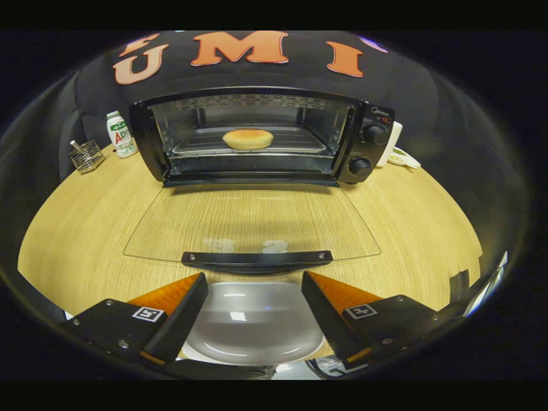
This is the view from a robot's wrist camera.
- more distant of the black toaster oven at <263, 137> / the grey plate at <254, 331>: the black toaster oven
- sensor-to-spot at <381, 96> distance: 63.1 centimetres
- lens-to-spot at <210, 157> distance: 26.5 centimetres
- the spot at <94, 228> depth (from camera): 20.4 centimetres
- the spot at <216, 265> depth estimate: 16.1 centimetres
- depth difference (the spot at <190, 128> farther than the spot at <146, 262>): 15.5 centimetres
